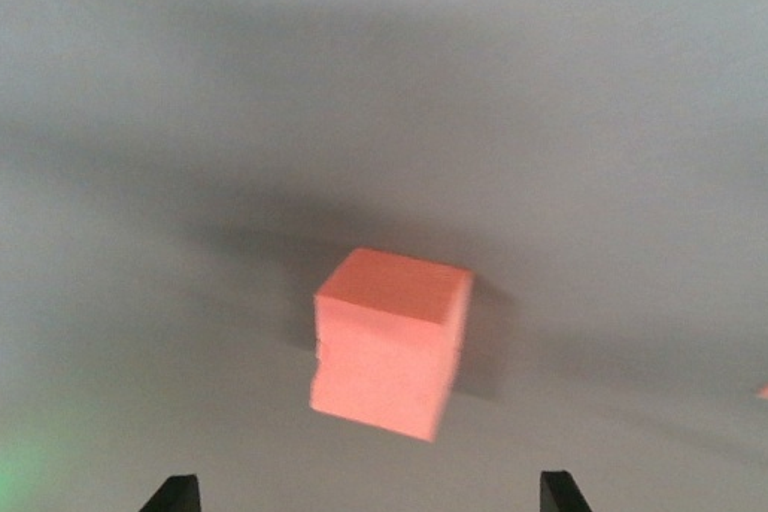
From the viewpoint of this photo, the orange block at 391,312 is 24.6 centimeters away.
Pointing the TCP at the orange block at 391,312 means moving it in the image up.
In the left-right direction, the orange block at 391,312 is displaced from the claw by 0.4 centimeters right.
